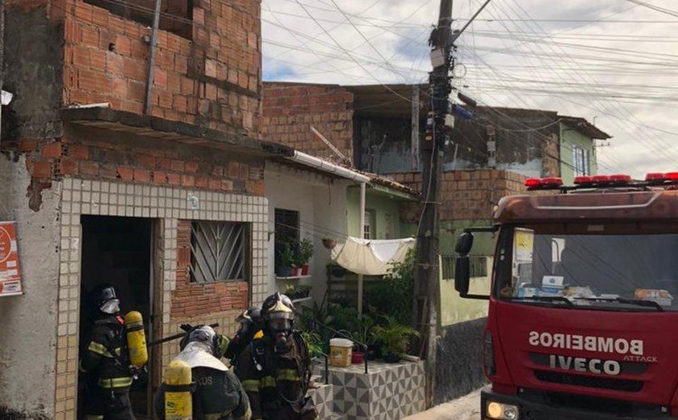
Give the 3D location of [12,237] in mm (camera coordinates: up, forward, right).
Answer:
(-250, 5461, -2928)

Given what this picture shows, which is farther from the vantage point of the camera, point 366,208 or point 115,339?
point 366,208

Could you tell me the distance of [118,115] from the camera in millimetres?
5461

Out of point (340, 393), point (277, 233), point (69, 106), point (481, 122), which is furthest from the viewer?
point (481, 122)

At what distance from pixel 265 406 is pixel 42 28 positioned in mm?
4048

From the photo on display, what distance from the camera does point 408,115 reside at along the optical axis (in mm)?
18453

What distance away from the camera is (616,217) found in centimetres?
494

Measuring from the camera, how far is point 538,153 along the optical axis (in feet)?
66.7

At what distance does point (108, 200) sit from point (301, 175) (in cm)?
469

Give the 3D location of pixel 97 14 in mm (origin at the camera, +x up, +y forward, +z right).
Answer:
(1919, 5969, -2370)

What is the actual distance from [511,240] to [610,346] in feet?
4.16

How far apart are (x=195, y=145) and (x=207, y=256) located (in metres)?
1.34

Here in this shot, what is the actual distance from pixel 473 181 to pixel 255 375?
1143 cm

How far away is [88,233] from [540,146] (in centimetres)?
1613

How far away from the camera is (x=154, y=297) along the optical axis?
646cm

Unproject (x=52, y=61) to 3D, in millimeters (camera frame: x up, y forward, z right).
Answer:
(1368, 5625, -2651)

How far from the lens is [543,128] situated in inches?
810

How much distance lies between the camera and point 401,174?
15.5 metres

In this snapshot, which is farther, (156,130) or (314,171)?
(314,171)

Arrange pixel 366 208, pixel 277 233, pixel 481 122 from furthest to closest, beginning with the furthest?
pixel 481 122 → pixel 366 208 → pixel 277 233

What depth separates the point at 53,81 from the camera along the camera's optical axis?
5598 millimetres

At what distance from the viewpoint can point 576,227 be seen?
17.0 feet

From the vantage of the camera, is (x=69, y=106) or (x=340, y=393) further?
(x=340, y=393)
